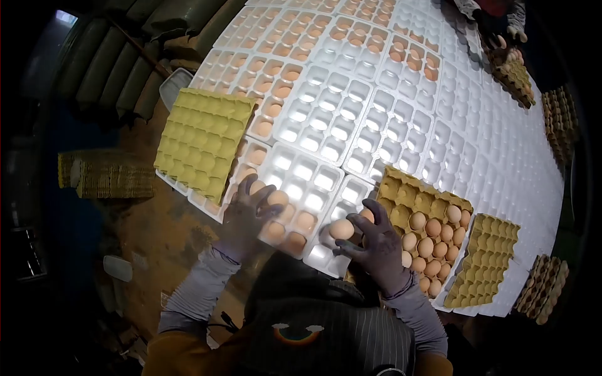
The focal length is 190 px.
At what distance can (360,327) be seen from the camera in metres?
0.199

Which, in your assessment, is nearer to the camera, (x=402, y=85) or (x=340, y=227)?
(x=340, y=227)

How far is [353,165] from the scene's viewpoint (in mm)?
483

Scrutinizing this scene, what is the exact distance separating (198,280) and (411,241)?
17.78 inches

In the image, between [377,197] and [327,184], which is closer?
[377,197]

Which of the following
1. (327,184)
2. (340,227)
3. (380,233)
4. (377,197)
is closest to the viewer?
(380,233)

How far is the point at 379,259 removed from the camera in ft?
0.884

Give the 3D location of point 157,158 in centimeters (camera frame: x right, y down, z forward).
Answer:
(-43.4, -8.6, 50.6)

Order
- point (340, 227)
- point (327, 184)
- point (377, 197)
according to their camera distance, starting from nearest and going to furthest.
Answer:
1. point (340, 227)
2. point (377, 197)
3. point (327, 184)

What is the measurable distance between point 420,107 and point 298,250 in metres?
0.499

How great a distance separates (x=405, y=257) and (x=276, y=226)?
1.074 ft

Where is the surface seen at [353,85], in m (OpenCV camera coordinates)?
(0.167, -0.275, 0.460)

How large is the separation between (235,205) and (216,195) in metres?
0.150

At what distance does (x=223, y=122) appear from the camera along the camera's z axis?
1.549 feet

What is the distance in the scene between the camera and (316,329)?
195mm

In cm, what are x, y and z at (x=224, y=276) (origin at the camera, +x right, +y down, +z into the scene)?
(-11.9, 16.0, 29.7)

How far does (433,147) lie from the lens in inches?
17.24

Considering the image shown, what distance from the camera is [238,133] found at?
1.469 feet

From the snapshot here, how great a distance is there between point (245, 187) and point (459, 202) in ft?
1.702

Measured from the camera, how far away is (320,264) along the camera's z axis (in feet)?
1.493

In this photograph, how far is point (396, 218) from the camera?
39.8cm

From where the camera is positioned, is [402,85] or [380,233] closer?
[380,233]

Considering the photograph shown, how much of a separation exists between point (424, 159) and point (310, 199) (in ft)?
1.032
